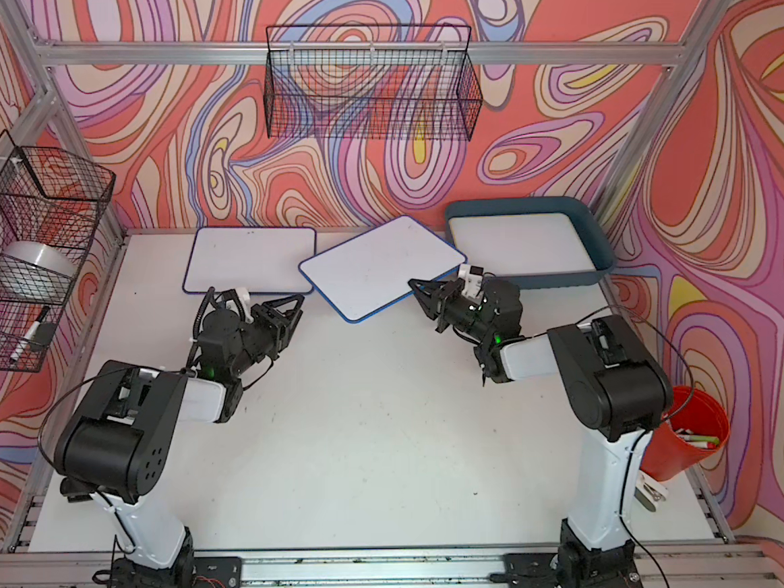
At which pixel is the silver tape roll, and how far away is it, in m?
(42, 271), 0.708 m
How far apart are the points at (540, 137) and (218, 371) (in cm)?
83.4
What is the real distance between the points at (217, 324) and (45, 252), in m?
0.28
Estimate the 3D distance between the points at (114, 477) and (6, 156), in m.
0.60
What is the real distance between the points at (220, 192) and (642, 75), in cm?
91.7
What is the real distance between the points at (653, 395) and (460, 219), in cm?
70.1
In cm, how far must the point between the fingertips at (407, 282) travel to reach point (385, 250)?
12.2
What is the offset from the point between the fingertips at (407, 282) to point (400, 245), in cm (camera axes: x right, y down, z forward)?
0.1, -8.1, 10.0
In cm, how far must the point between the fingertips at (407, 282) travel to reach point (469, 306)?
13.6
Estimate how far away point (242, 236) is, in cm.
122.5
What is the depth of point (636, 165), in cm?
108.6
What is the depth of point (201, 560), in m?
0.76
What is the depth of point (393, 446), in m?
0.90
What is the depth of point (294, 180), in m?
1.15
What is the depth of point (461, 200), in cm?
121.2
